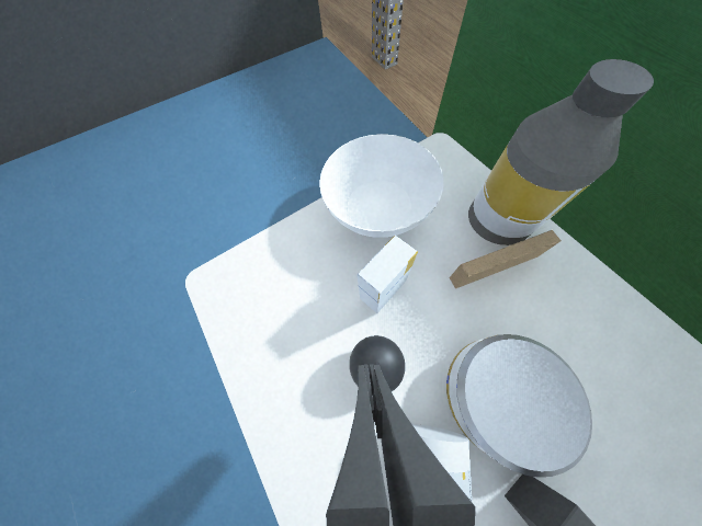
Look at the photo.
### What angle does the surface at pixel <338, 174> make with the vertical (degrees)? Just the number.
28

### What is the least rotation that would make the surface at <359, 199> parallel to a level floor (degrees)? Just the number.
0

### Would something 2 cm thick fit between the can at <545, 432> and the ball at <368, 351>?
yes

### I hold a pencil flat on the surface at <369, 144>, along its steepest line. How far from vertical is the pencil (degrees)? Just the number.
13

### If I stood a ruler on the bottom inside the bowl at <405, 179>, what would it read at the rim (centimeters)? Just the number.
4

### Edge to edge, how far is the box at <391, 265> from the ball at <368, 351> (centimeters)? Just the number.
2

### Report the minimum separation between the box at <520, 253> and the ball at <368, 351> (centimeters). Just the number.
8

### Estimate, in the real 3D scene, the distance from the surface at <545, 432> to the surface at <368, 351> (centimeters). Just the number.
12

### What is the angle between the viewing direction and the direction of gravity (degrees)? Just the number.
24

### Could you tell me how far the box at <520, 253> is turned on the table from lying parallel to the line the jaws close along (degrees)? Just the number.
19

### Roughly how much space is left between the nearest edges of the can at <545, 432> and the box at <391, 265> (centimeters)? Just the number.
7

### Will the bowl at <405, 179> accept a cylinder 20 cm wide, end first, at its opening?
no

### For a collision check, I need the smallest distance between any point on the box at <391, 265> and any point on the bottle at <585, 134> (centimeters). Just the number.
9

